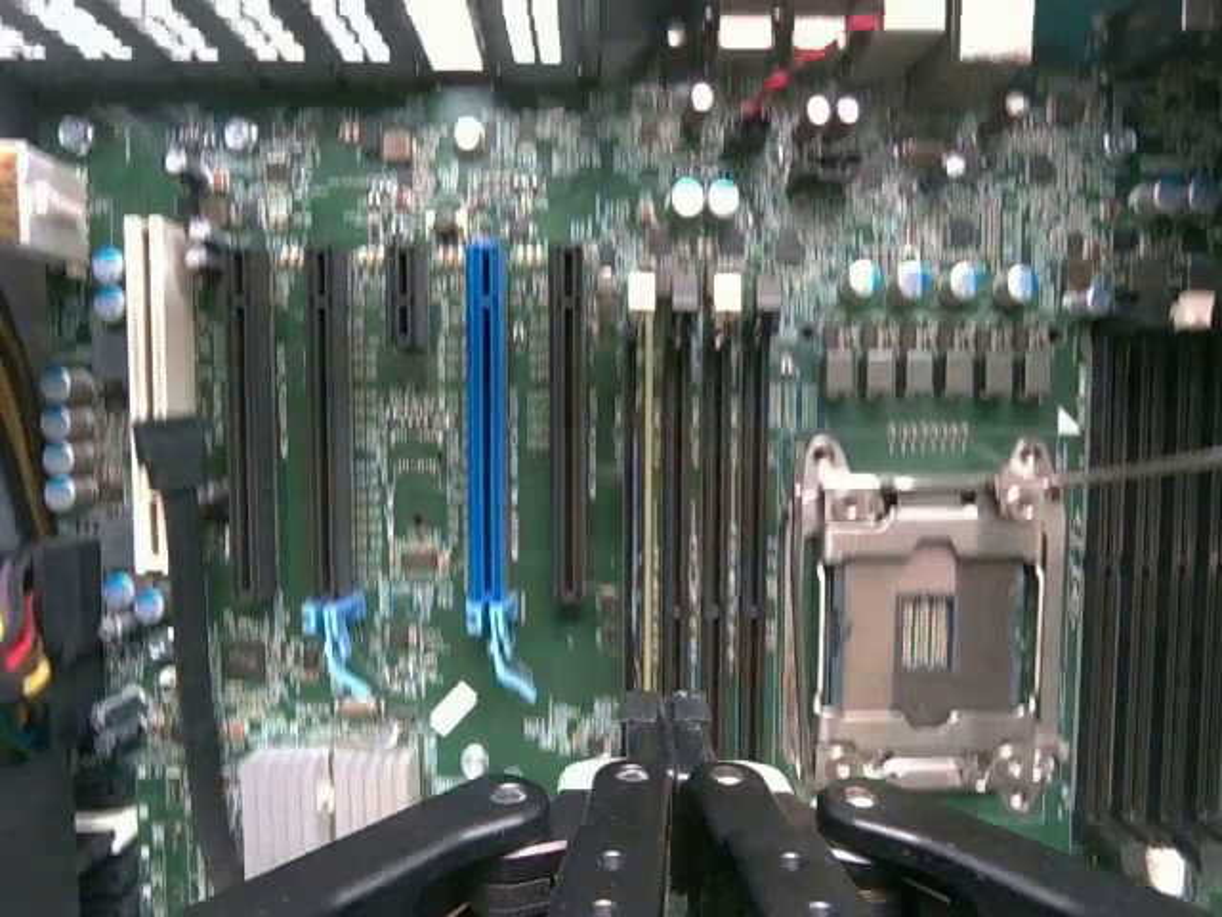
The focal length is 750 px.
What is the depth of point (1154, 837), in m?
0.197
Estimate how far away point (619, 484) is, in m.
0.199
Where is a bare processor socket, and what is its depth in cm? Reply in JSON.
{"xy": [928, 631], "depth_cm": 20.0}
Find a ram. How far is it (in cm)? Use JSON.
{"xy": [648, 499], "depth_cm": 19.7}
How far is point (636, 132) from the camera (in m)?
0.195
